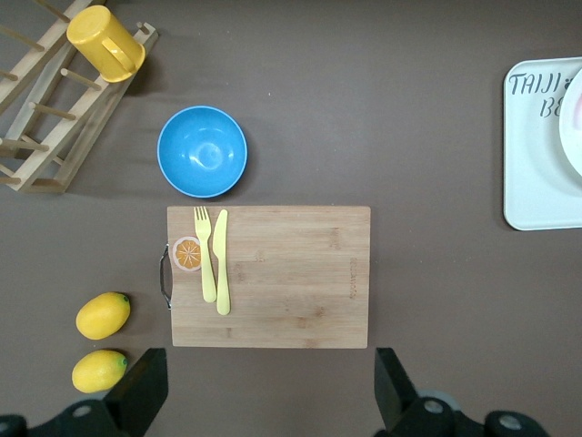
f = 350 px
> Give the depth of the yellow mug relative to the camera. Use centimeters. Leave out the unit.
44.3
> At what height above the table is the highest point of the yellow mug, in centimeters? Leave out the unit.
12.1
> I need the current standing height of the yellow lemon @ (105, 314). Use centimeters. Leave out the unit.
5.6
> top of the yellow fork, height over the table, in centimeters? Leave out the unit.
2.0
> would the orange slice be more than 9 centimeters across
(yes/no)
no
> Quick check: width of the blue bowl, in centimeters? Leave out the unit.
13.4
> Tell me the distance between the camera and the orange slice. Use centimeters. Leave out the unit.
57.3
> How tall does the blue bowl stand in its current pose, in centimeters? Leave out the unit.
4.4
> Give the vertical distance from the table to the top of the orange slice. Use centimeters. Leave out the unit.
1.8
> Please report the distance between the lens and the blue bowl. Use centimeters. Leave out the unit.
56.1
